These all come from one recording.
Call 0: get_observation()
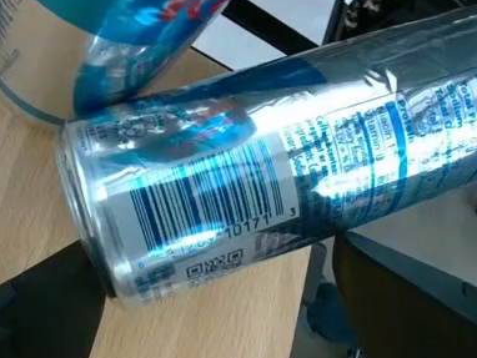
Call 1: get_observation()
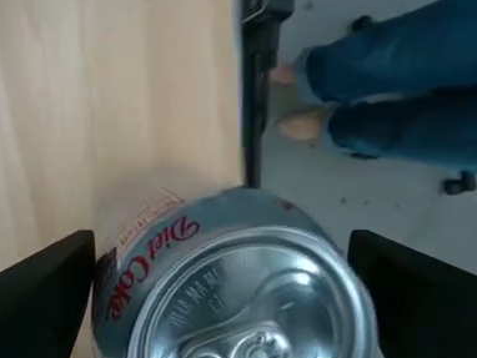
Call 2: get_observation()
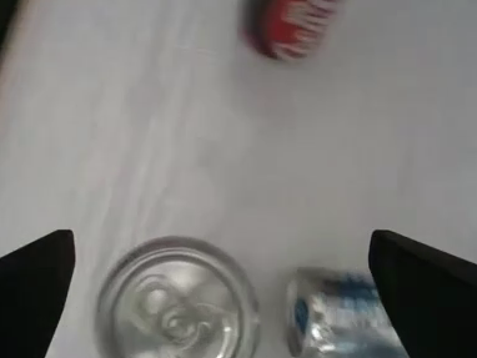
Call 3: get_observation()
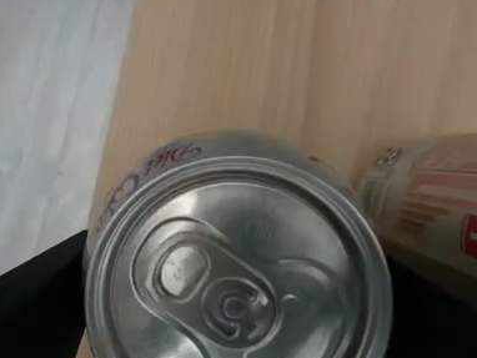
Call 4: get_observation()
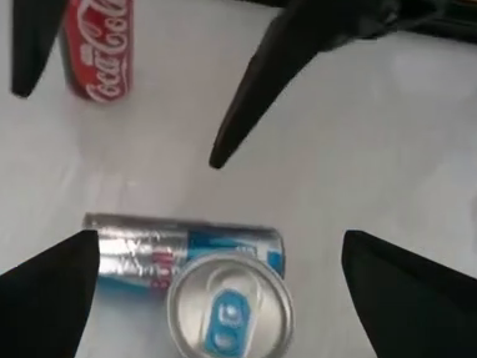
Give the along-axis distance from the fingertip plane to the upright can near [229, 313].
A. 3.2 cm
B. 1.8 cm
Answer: A.
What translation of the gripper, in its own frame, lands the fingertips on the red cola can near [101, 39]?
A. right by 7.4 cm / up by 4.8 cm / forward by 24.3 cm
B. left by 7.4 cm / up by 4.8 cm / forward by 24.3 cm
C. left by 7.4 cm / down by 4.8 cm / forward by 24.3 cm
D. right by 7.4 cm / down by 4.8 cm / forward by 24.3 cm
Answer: B.
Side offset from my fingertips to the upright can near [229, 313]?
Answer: right by 0.8 cm
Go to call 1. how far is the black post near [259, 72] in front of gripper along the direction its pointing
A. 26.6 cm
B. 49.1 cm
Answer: A.
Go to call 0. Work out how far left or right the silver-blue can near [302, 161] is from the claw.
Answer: right by 1.6 cm
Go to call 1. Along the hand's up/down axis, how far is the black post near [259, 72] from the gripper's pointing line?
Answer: up by 2.0 cm
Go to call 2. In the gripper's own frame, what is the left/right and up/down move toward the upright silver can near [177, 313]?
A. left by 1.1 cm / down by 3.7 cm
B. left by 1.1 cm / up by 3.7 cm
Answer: A.
